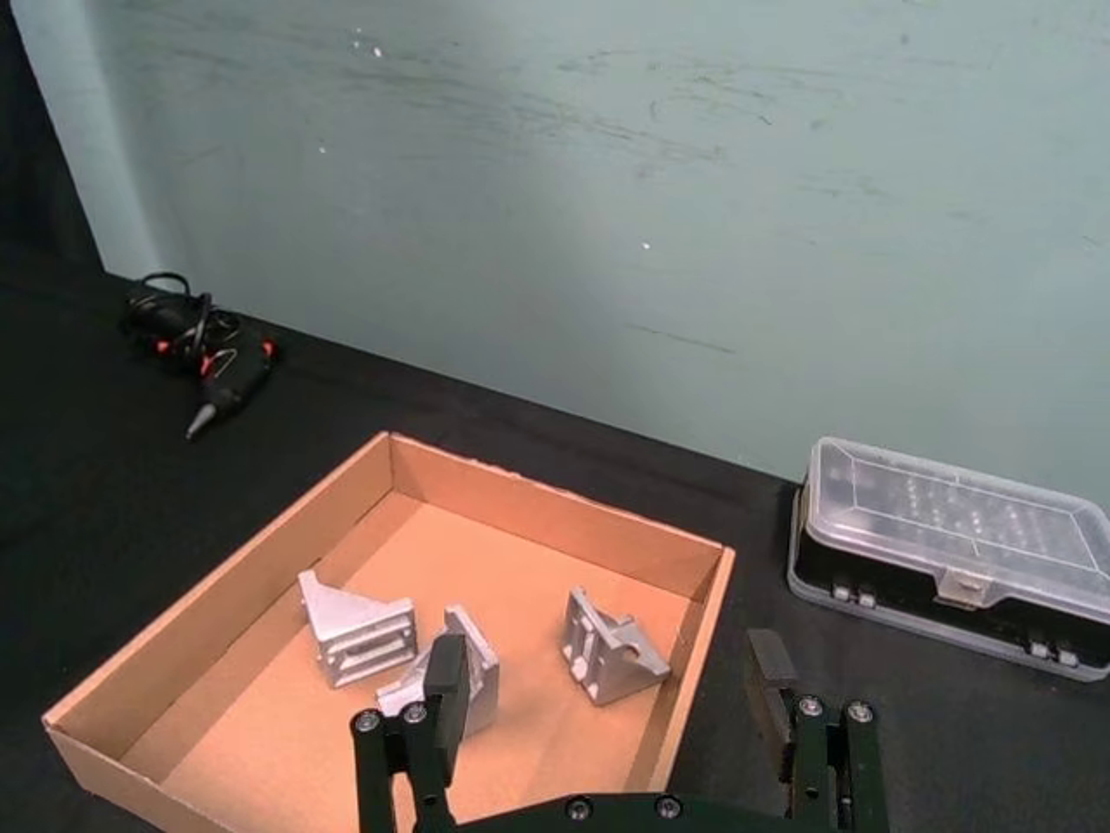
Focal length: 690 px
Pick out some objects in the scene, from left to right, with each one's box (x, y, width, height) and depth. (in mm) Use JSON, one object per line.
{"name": "cardboard box", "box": [43, 434, 691, 399], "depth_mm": 275}
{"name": "silver metal bracket", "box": [298, 569, 120, 118], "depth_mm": 276}
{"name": "silver metal bracket", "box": [376, 604, 124, 132], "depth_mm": 259}
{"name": "silver metal bracket", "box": [562, 587, 107, 119], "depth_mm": 276}
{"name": "clear plastic case", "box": [789, 437, 321, 243], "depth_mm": 327}

